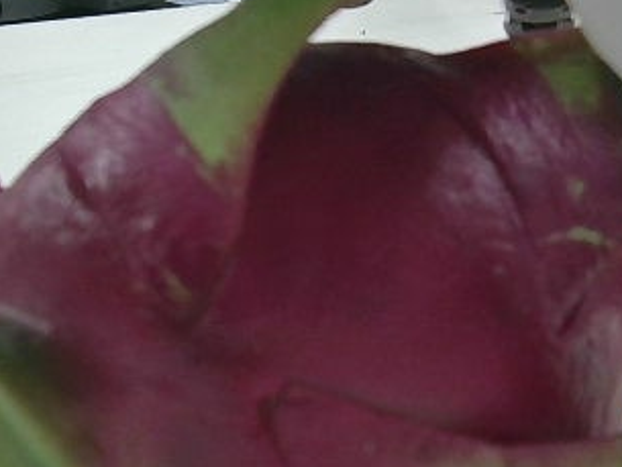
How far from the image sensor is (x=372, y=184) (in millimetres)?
120

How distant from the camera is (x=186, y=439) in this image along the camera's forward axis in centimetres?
10.8

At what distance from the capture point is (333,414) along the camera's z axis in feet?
0.364

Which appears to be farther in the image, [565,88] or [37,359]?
[565,88]

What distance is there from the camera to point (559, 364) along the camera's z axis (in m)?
0.125

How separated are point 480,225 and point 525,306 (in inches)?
0.46

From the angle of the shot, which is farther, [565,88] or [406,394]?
[565,88]

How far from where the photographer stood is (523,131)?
130mm

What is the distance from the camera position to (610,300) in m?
0.134

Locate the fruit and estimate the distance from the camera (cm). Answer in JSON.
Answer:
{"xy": [380, 366], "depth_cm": 11.4}

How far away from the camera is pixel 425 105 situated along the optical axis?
0.126m

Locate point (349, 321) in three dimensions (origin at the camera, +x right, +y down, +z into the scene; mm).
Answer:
(5, 10, 114)

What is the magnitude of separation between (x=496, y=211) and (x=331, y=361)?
0.099 ft

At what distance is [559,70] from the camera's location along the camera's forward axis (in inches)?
5.37

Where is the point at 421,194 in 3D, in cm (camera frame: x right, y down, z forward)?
(1.4, -0.5, 12.1)

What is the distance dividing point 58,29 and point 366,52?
48.3 cm
